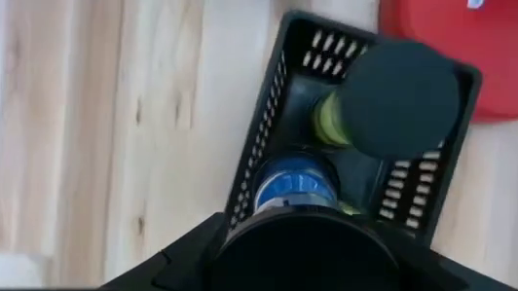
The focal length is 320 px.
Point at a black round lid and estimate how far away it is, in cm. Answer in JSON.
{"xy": [398, 92], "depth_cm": 11.4}
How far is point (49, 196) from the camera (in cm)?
21.6
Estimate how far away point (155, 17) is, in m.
0.213
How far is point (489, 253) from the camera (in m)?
0.230
